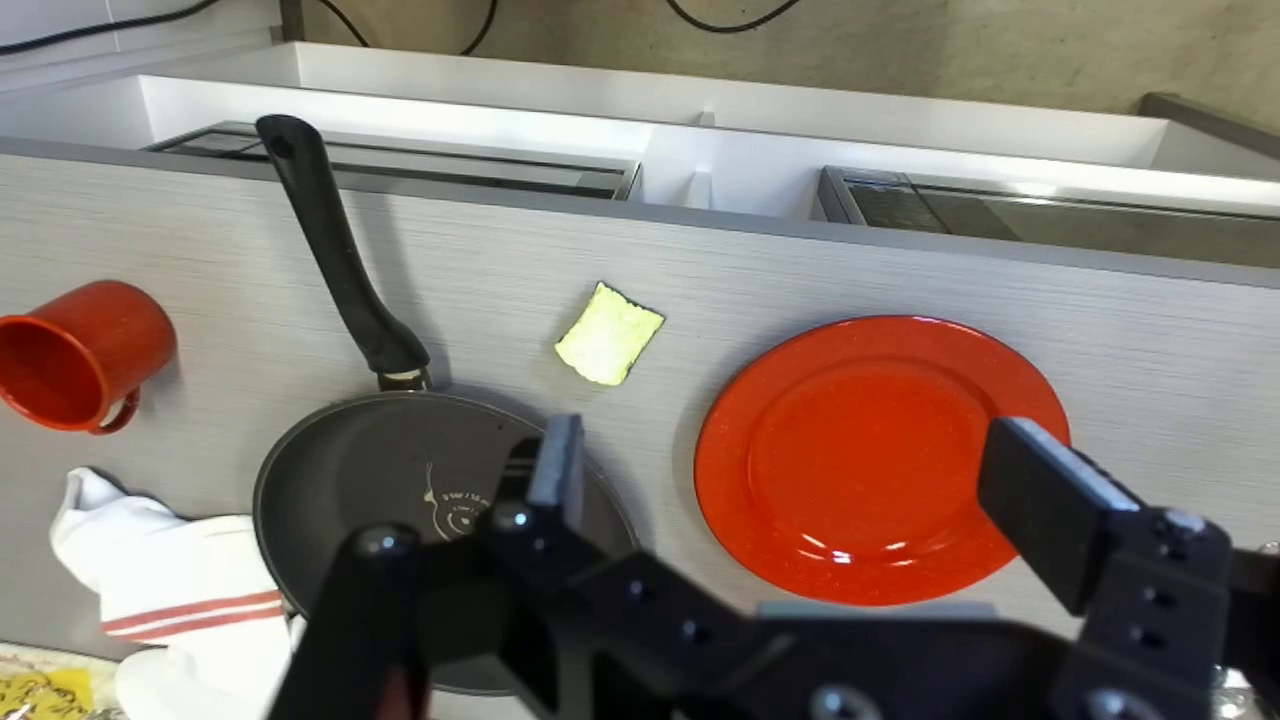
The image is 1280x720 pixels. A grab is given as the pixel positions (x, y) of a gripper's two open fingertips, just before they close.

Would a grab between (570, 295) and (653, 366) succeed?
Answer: Yes

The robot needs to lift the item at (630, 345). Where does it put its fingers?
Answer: [[570, 304], [653, 356]]

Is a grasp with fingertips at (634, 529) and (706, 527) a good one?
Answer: No

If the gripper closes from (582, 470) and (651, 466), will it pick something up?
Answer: No

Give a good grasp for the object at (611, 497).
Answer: [[589, 510], [656, 511]]

